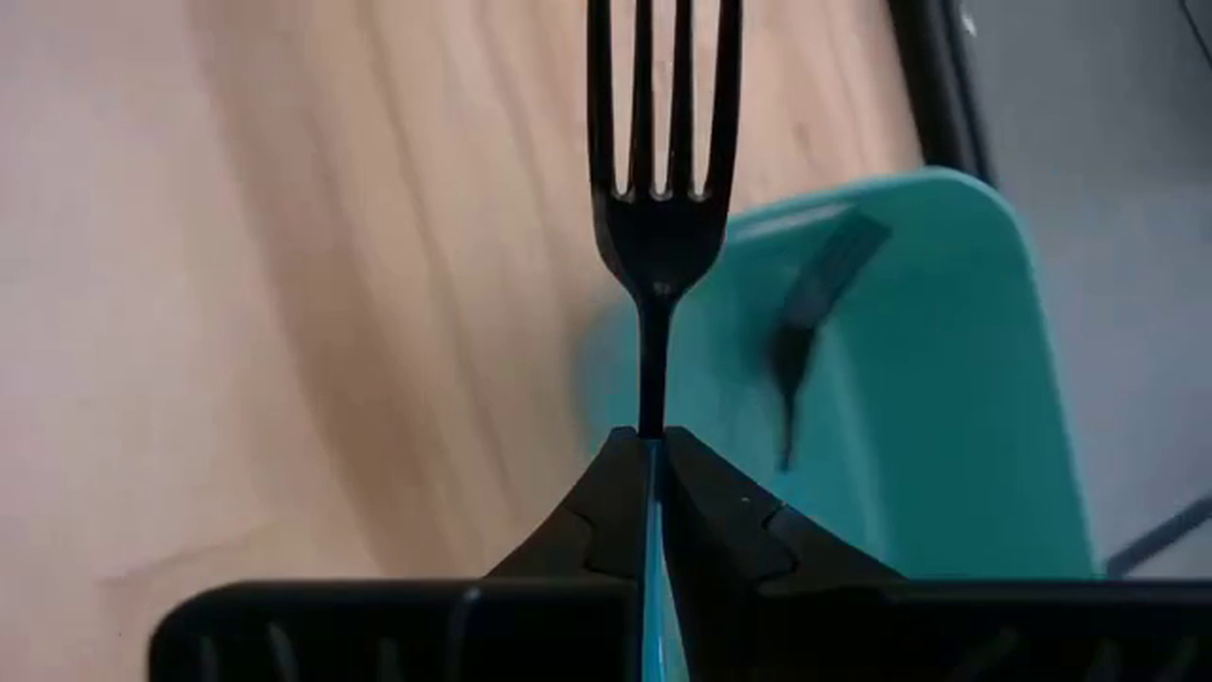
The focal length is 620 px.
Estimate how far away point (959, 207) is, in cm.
18.3
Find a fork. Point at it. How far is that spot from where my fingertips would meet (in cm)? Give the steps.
Where the fingertips would meet: pixel (661, 449), depth ≈ 10.9 cm
Fork: pixel (658, 228), depth ≈ 9.8 cm
Ahead = object depth − fingertip depth = 9.8 − 10.9 = -1.1 cm
Right of the fingertips ≈ -0.2 cm
Down from the fingertips ≈ -3.7 cm
Total distance = √(ahead² + right² + down²) = √((-1.1)² + (-0.2)² + (-3.7)²) = 3.9 cm
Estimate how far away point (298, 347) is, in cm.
18.7
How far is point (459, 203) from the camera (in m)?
0.20
